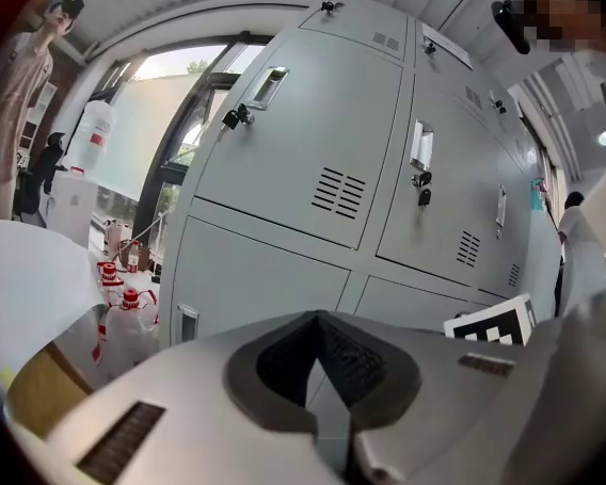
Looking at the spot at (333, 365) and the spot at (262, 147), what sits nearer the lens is the spot at (333, 365).
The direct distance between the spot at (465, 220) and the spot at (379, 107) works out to 26.9 centimetres.
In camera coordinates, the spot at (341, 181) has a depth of 21.6 centimetres.
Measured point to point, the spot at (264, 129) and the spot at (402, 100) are 26.3 centimetres apart.
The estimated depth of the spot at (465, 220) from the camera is 22.2 centimetres.
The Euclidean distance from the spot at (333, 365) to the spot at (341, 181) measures 21.3 centimetres.
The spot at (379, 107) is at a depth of 20.6 centimetres.
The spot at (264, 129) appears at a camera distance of 20.9 centimetres.
